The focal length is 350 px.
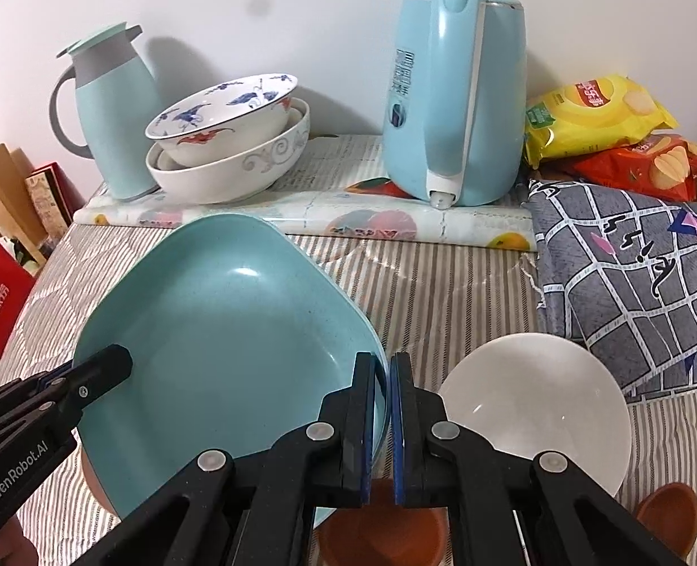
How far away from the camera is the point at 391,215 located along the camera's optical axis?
0.951 feet

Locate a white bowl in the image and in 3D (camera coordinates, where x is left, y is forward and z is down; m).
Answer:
[539, 409], at (-0.121, 0.189, 0.083)

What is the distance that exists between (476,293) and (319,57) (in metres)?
0.330

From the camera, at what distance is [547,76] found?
312mm

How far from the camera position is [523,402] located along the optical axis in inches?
7.57

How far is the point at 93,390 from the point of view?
0.123 m

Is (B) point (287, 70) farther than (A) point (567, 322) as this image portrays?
Yes

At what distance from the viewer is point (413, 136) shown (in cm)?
27.4

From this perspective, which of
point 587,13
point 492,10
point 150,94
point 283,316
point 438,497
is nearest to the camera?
point 438,497

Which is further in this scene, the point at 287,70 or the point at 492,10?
the point at 287,70

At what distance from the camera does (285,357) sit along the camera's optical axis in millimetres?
149

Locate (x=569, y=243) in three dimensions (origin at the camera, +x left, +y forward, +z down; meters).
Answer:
(-0.155, 0.209, -0.027)

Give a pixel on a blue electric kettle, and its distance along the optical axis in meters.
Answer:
[449, 99], 0.187 meters

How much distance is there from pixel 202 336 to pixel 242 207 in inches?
8.03

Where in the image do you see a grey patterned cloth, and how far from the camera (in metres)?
[652,279], 0.200 metres

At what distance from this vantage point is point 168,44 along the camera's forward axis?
35.0 cm

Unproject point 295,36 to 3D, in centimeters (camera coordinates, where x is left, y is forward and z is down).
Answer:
(7.2, 33.9, -29.4)

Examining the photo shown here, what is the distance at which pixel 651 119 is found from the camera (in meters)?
0.213

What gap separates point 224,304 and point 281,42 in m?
0.356

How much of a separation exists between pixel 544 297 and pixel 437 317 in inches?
3.45
